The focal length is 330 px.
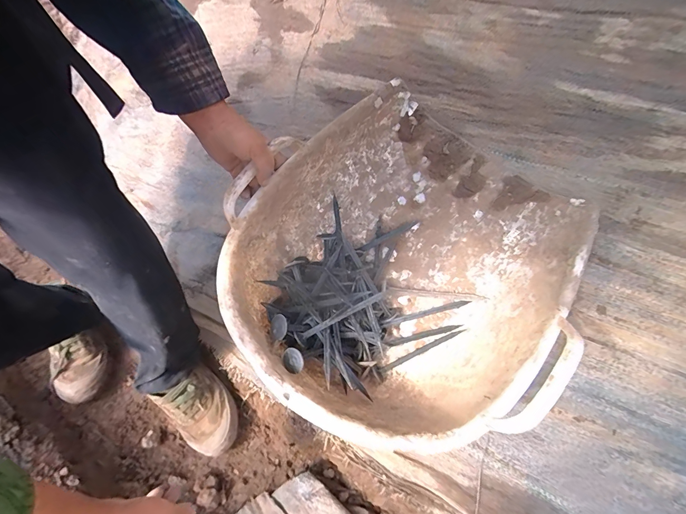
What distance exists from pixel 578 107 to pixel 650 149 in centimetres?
10.4

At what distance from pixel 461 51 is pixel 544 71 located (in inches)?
4.91

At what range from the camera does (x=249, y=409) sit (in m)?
0.66

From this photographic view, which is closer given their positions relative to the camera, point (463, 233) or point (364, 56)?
point (463, 233)

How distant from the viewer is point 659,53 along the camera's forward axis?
42.0 cm

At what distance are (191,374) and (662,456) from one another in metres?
0.69

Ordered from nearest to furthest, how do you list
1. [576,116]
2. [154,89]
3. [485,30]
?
1. [154,89]
2. [576,116]
3. [485,30]

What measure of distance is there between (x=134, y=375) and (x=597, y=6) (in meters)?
1.03

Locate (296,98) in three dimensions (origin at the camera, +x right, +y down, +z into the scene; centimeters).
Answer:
(-8.9, -29.9, 62.3)

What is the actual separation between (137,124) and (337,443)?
83.4cm

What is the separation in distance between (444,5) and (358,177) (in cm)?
31.3

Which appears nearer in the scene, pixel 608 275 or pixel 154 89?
pixel 154 89

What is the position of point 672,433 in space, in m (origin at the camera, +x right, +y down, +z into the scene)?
(0.383, 0.206, 0.385)

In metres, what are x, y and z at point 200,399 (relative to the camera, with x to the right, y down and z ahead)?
(-0.266, 0.267, 0.617)

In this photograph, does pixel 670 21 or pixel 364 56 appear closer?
pixel 670 21

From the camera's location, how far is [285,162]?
0.43 meters

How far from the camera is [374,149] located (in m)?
0.49

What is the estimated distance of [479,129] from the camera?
50.5 centimetres

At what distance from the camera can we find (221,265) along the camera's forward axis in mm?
415

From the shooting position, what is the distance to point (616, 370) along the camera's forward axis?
41.1 cm

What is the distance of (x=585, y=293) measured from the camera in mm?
426

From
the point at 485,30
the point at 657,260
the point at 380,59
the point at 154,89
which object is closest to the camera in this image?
the point at 154,89

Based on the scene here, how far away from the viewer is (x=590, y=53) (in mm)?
447
